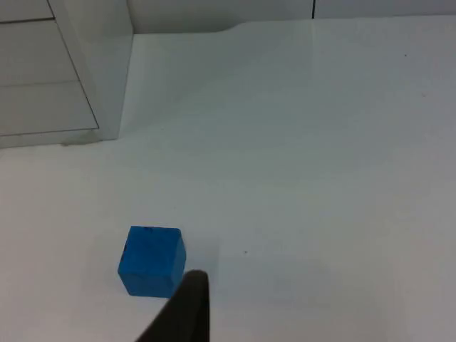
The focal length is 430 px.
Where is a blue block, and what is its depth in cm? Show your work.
Pixel: (152, 260)
Endpoints: (150, 296), (154, 227)
Apparent size = √((154 - 150)² + (296 - 227)²) = 69 px
True size ≈ 6.6 cm
Distance = focal length · true size / apparent size = 430 · 6.6 / 69 = 41.1 cm
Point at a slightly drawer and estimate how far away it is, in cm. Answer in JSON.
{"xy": [33, 53], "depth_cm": 46.1}
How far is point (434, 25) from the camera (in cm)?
70.1
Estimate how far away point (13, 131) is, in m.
0.55
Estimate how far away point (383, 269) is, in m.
0.43
